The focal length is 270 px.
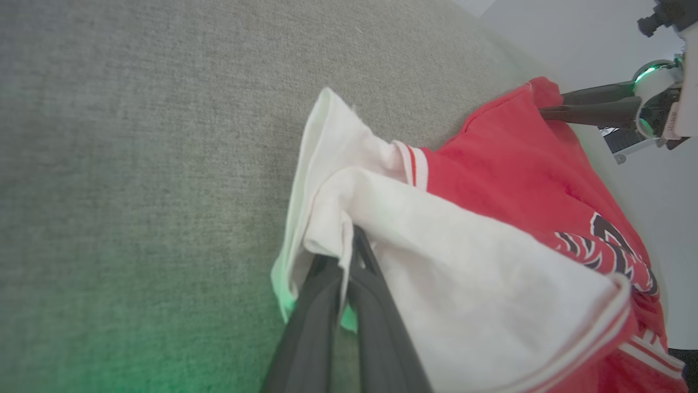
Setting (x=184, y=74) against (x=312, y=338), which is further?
(x=184, y=74)

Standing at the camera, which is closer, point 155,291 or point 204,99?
point 155,291

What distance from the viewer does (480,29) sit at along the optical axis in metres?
0.280

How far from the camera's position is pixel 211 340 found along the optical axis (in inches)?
3.04

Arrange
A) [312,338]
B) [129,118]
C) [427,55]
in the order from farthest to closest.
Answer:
[427,55], [129,118], [312,338]

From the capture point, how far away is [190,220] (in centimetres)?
8.3

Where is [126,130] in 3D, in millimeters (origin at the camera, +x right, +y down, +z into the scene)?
(-70, -25, 81)

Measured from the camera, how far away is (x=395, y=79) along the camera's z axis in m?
0.159

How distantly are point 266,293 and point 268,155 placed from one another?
0.051m

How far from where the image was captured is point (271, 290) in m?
0.089

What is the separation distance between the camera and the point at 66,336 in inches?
2.44

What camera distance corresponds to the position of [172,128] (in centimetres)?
8.8

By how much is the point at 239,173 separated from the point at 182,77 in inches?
1.64

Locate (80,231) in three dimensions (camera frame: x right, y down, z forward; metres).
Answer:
(-0.072, 0.006, 0.069)

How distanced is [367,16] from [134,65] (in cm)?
14.1

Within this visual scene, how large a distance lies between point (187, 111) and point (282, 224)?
0.052m

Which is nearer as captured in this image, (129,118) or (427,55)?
(129,118)

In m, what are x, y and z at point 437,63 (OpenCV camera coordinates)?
(0.064, -0.106, 0.193)

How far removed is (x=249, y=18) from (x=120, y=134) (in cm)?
8.0

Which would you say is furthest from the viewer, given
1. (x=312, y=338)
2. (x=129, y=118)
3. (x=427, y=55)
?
(x=427, y=55)

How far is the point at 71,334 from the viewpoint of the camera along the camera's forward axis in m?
0.063

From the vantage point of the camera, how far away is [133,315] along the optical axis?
0.070 m

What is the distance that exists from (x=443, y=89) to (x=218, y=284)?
0.593 ft
